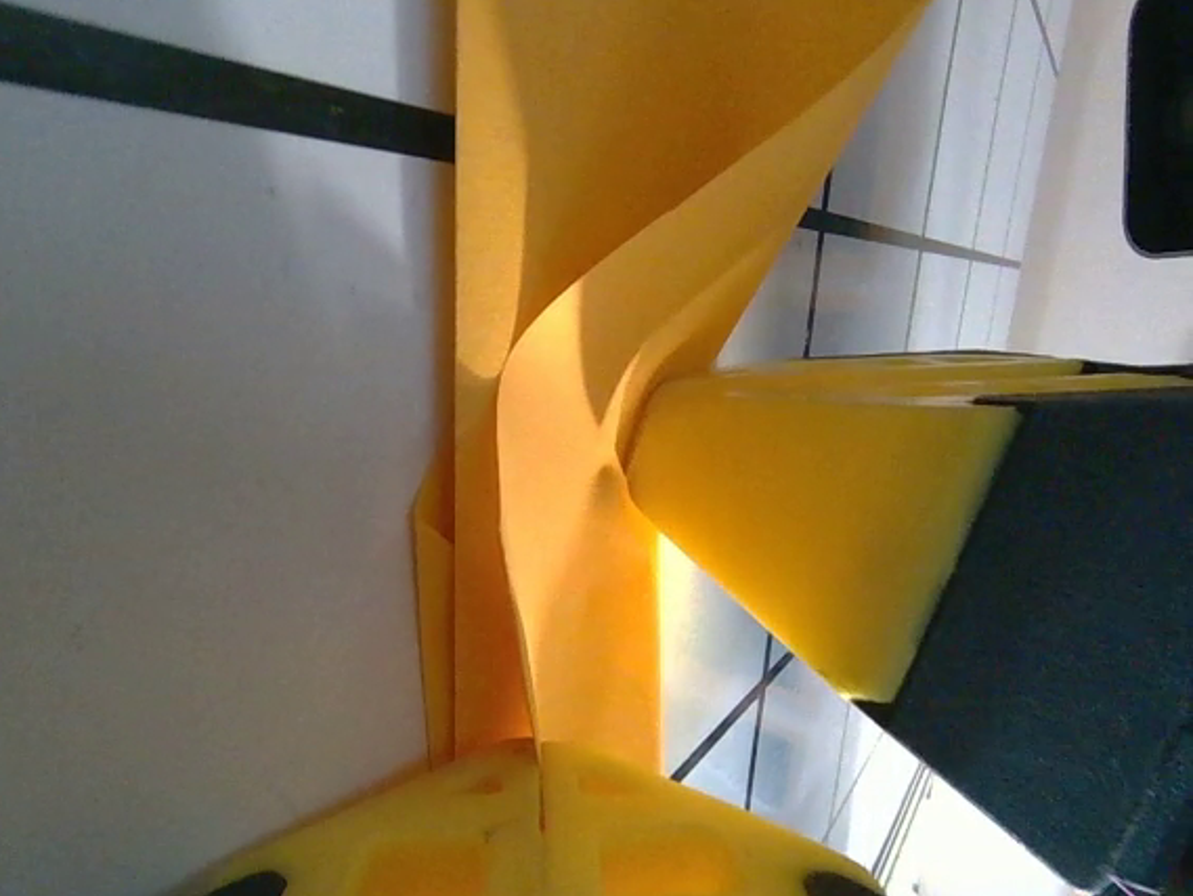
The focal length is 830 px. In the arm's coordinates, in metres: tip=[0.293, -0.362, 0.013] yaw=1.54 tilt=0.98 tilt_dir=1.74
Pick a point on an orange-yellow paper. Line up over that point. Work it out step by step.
Orange-yellow paper: pixel (655, 120)
Going straight down, the gripper lands at: (485, 763)
Offset right in the picture ≈ 0.026 m
Offset up in the picture ≈ 0.072 m
Picture right, in the arm's axes = (cos(yaw), sin(yaw)) = (cos(1.54), sin(1.54)) = (0.031, 1.000)
Picture up, in the arm's axes = (-sin(yaw), cos(yaw)) = (-1.000, 0.031)
Move = offset right * picture right + offset up * picture up = 0.026 * (0.031, 1.000) + 0.072 * (-1.000, 0.031) = (-0.071, 0.028) m
New position = tip + move = (0.293, -0.362) + (-0.071, 0.028) = (0.222, -0.334) m
Length of the move = sqrt((-0.071)^2 + 0.028^2) = 0.076 m
Lined up before the move (within 0.02 m)? 0.076 >= 0.02, so no
